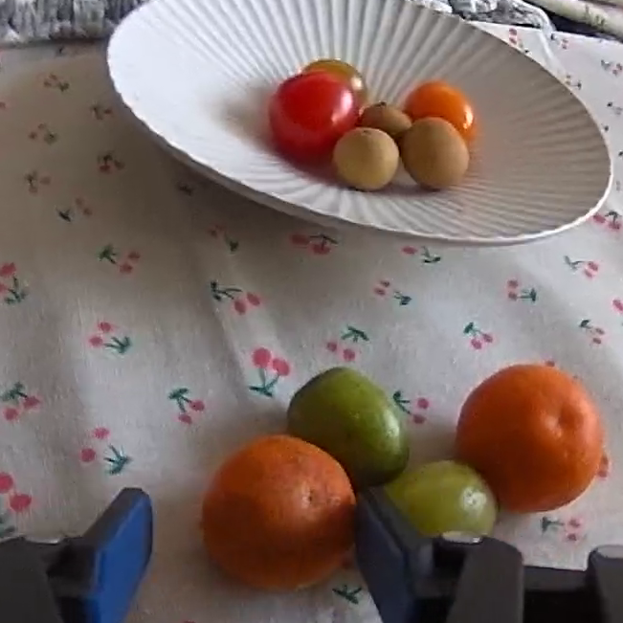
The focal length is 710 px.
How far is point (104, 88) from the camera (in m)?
0.315
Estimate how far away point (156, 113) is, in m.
0.246
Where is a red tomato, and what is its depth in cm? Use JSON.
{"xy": [313, 117], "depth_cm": 27.4}
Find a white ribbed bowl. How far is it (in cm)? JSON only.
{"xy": [227, 78], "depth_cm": 30.5}
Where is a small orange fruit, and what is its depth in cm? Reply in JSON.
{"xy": [442, 107], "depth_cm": 28.8}
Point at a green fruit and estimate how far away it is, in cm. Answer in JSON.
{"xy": [348, 423], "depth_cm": 18.5}
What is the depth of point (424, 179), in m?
0.274
